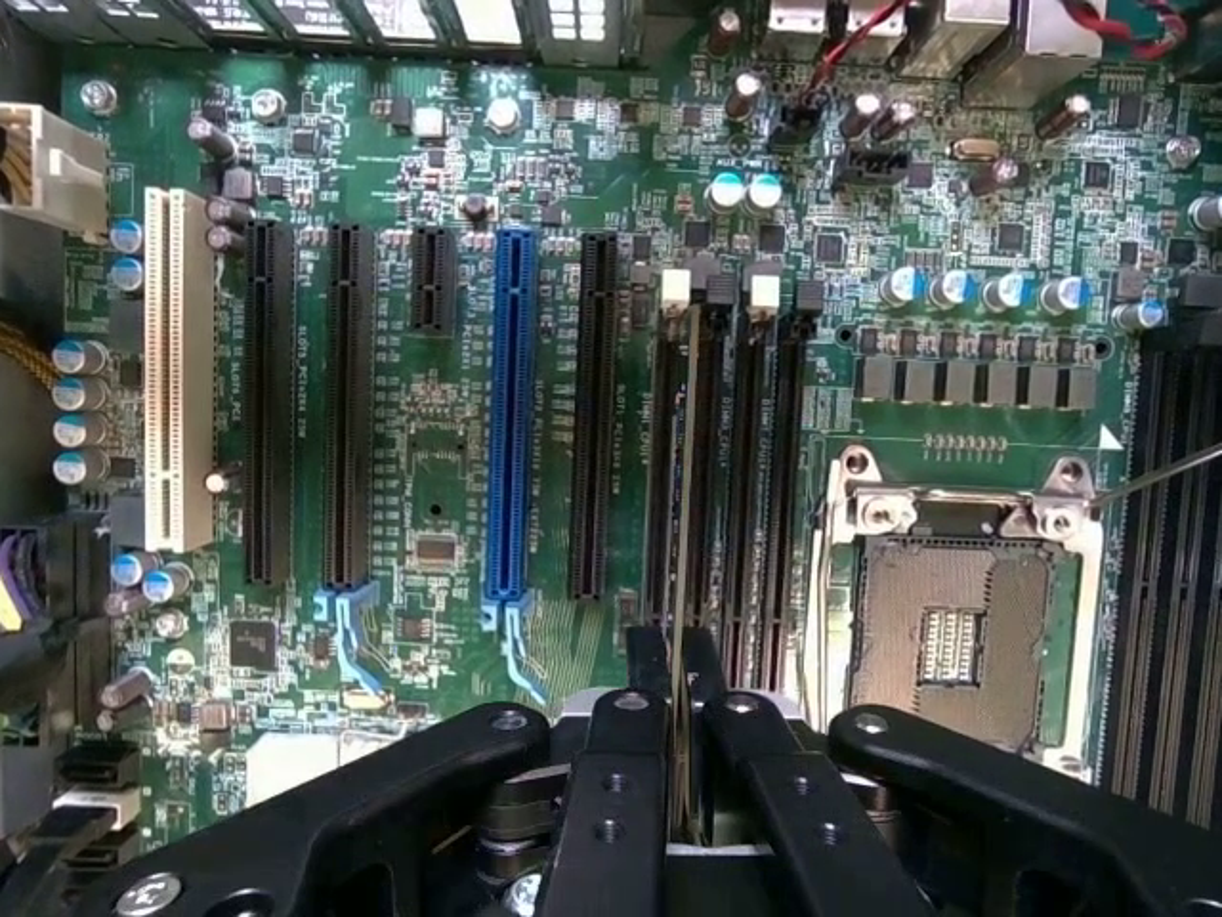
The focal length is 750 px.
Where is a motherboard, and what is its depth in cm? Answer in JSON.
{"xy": [472, 371], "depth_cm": 19.2}
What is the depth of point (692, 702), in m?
0.126
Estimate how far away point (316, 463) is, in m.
0.192
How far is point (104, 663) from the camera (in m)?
0.192
